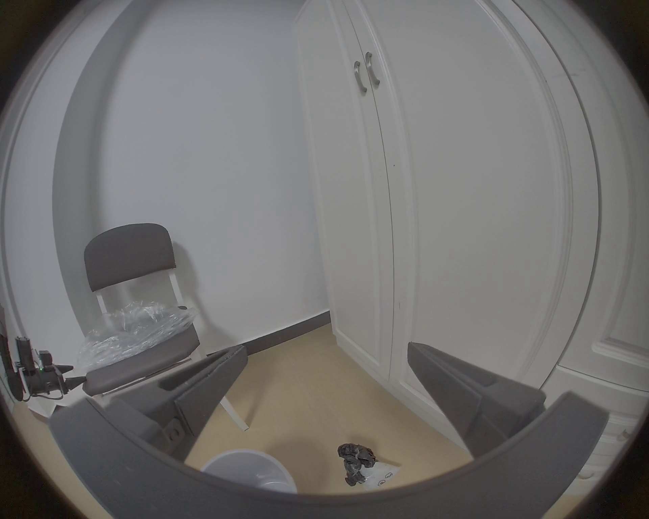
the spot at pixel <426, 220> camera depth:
0.317 meters
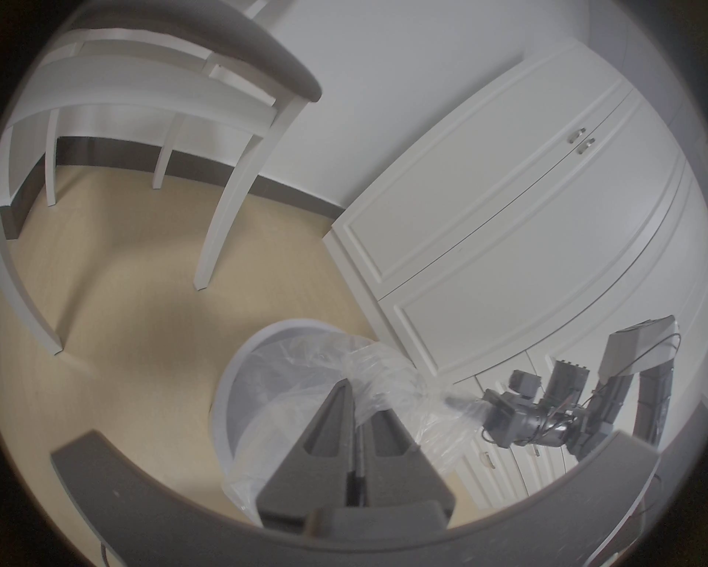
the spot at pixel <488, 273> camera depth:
0.509 meters
